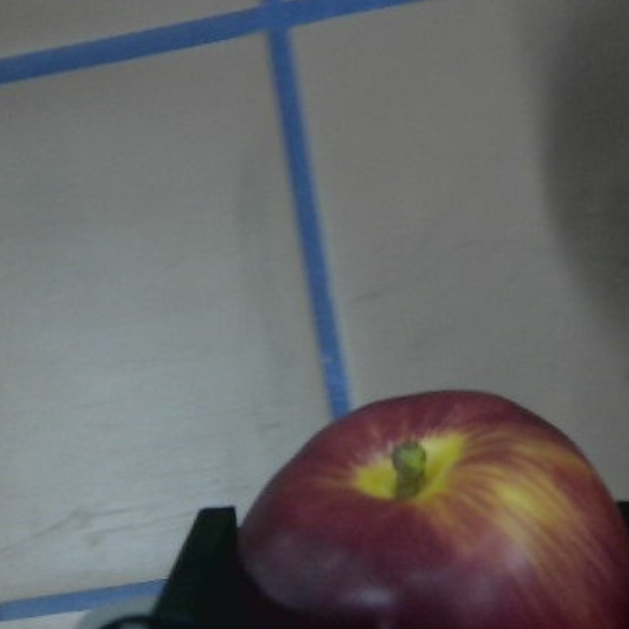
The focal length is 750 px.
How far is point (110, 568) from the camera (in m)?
0.343
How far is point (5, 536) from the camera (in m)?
0.342
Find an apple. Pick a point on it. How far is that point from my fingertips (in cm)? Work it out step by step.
Where the fingertips would meet: pixel (422, 533), depth ≈ 16.0 cm
Apple: pixel (441, 516), depth ≈ 12.9 cm
Ahead = object depth - fingertip depth = 12.9 - 16.0 = -3.1 cm
Right of the fingertips ≈ 0.1 cm
Down from the fingertips ≈ -1.4 cm
Distance = √(ahead² + right² + down²) = √((-3.1)² + 0.1² + (-1.4)²) = 3.4 cm
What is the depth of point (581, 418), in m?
0.324
